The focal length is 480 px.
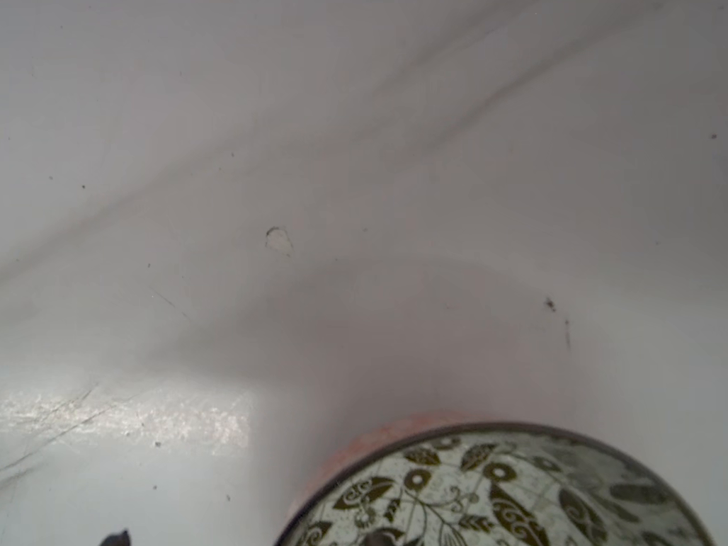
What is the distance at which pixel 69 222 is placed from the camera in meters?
0.140

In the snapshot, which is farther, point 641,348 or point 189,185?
point 641,348

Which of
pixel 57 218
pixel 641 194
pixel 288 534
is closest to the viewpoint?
pixel 288 534

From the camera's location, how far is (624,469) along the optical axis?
0.416 ft

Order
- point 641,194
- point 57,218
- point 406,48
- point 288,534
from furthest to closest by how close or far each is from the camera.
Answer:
point 641,194 → point 406,48 → point 57,218 → point 288,534

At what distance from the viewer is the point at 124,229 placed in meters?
0.145

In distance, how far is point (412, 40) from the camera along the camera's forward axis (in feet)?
0.525

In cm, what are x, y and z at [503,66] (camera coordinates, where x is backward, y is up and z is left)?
(-16.7, 6.0, -4.1)

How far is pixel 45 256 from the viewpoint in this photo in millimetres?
139

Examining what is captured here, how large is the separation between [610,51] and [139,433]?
0.634ft

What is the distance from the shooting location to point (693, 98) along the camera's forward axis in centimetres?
18.2

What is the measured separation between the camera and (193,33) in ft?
0.471

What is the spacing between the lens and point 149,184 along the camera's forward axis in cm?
14.5

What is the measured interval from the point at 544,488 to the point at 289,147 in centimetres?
12.7

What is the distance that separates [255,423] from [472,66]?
0.428 feet

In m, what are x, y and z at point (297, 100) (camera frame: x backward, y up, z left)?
(-0.153, 0.052, 0.022)

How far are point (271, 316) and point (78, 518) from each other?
0.332 ft

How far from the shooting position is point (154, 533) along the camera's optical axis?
0.520 feet

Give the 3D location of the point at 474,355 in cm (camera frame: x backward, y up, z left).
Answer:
(-17.7, -2.7, -3.5)

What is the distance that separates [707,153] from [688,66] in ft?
0.085

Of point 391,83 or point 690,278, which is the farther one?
point 690,278

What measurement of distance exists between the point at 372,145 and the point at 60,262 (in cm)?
11.0

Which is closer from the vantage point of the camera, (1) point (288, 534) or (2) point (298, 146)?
(1) point (288, 534)
